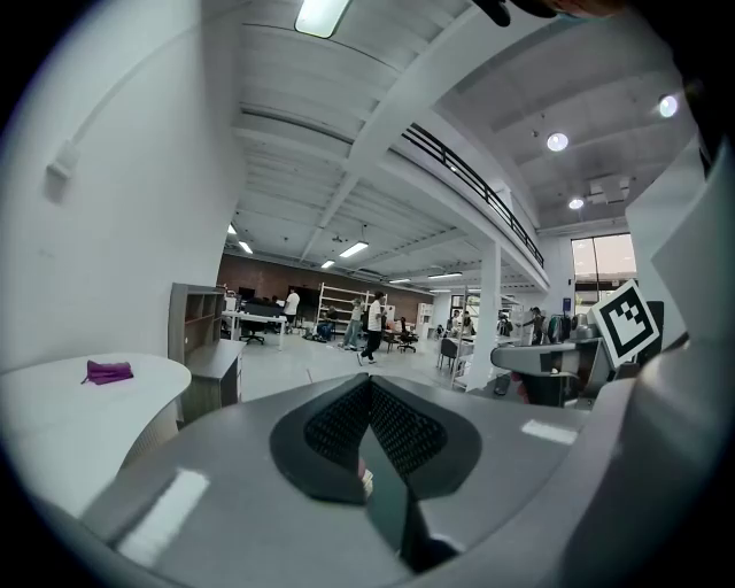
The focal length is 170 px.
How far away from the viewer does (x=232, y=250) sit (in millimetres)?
4707

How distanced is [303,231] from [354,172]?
8.368 feet

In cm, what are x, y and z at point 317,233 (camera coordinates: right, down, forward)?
(-99.2, -120.7, 339.0)

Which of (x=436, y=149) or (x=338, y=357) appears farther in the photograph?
(x=338, y=357)

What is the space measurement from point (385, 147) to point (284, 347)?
14.512 feet

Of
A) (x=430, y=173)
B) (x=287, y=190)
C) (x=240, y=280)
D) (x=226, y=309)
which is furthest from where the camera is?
(x=240, y=280)

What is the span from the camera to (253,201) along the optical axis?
2491 millimetres

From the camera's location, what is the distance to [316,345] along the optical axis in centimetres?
479.8

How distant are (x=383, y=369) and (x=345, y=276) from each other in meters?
3.35

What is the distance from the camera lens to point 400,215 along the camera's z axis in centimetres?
266.1

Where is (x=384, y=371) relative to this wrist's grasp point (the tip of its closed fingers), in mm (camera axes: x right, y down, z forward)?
(380, 1648, 3438)

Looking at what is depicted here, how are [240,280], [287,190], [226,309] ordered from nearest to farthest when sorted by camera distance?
[287,190] < [226,309] < [240,280]

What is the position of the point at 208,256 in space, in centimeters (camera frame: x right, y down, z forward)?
(-156.5, -35.8, 136.4)

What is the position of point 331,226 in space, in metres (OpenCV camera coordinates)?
(-0.703, -1.333, 3.360)

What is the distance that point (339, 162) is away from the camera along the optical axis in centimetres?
139.6

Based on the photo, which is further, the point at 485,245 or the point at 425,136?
the point at 485,245

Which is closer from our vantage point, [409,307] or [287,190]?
[287,190]

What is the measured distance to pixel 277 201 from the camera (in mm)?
2511

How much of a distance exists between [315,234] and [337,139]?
2.30m

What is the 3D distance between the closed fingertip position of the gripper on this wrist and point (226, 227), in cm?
241.5

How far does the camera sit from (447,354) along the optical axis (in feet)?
12.00

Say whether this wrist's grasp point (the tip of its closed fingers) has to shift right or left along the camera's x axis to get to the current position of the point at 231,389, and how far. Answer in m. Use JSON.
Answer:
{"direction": "left", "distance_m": 1.454}

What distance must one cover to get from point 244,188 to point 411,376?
15.102 ft

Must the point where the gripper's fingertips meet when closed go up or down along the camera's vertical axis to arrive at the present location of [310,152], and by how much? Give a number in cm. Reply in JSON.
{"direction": "up", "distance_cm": 131.7}

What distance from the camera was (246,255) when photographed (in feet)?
15.97

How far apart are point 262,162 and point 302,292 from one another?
4.23 m

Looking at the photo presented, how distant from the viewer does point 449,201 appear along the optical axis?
181.3cm
